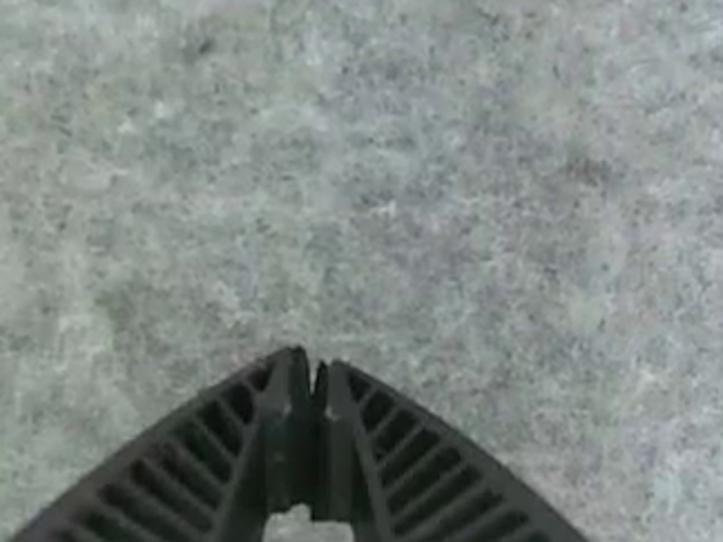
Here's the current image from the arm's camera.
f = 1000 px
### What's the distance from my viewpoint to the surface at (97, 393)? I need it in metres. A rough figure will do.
around 0.14 metres

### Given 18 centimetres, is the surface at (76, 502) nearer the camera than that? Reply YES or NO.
YES

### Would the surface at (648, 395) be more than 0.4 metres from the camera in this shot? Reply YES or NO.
NO

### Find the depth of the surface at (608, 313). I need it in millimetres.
around 160 millimetres

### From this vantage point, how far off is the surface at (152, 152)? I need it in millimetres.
around 145 millimetres

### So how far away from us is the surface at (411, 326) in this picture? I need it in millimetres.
around 152 millimetres

